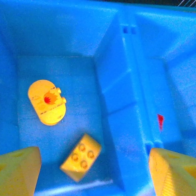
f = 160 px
Find the distance between the yellow lego brick at (81, 157) and the camera. Answer: 21.8 cm.
Hey, how wide's the yellow lego brick at (81, 157)? Answer: 3.3 cm.
Along whichever side is longest, how long is the yellow lego brick at (81, 157)? Answer: 5.9 cm.
